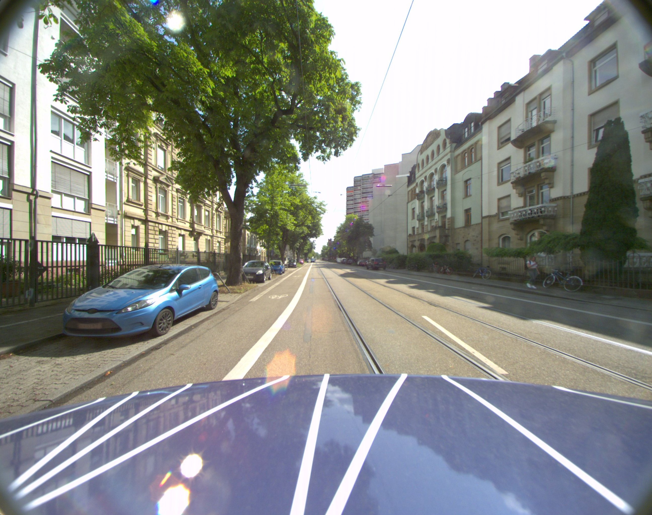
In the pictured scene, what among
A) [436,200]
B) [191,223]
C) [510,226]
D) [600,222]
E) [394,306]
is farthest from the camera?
[436,200]

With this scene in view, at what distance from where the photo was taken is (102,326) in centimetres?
408

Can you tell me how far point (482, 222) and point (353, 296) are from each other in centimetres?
2195

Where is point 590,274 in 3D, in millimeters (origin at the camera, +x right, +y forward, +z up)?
(11863, 10318, -636)

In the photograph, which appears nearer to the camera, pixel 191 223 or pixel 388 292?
pixel 388 292

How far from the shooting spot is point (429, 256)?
78.1 ft

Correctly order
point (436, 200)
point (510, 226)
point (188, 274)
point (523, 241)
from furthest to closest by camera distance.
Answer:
point (436, 200) → point (510, 226) → point (523, 241) → point (188, 274)

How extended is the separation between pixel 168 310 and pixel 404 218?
50379 millimetres

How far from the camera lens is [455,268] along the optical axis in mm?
23930

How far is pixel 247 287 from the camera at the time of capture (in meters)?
11.9

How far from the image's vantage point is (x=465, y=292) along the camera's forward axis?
11319 millimetres

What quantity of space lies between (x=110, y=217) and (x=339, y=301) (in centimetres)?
1759

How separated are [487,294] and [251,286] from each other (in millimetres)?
11949

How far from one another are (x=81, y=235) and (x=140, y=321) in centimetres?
1493

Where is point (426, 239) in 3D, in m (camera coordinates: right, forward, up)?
(14.11, 32.68, 2.89)

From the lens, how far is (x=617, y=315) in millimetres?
6948

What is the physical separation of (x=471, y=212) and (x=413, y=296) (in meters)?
22.6

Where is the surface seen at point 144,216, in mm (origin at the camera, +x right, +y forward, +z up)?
(-15106, 18926, 3569)

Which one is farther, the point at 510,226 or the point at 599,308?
the point at 510,226

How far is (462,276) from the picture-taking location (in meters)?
18.4

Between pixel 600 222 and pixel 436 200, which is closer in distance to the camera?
pixel 600 222

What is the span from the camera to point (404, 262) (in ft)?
106

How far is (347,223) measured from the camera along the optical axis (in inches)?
2808
